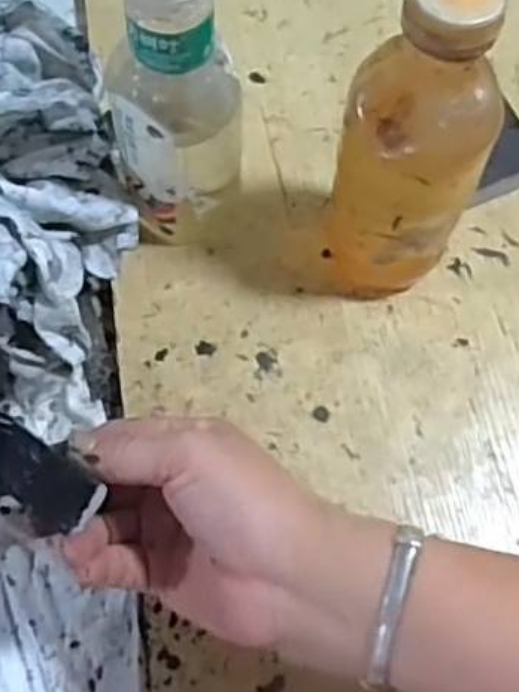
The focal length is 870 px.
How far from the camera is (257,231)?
528mm

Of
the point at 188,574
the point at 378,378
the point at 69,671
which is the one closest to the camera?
the point at 188,574

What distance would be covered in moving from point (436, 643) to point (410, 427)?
196 millimetres

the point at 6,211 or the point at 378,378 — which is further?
the point at 378,378

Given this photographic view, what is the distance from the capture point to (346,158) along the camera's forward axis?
0.429m

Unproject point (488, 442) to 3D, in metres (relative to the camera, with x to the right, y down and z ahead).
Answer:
(0.128, 0.053, 0.491)

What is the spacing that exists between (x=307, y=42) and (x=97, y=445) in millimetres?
351

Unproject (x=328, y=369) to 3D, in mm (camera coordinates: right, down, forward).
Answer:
(40, 13, 499)

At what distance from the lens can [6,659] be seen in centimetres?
44.7

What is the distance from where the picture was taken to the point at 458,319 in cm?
51.7

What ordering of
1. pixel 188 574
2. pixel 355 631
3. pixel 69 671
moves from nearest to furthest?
pixel 355 631
pixel 188 574
pixel 69 671

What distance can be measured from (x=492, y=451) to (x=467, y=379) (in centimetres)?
4.3

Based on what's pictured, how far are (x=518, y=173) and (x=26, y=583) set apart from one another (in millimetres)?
372

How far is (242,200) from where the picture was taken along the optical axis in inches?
21.01

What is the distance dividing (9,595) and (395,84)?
32.1 centimetres

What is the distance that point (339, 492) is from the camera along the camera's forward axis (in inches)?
18.67

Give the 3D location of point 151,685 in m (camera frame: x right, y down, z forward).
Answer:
(-0.053, 0.166, 0.435)

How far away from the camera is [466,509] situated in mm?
478

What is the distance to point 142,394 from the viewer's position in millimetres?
488

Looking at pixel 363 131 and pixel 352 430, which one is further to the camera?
pixel 352 430

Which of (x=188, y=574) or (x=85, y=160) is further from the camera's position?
(x=85, y=160)

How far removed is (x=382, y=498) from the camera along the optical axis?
474 millimetres

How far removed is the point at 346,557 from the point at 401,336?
0.213 m
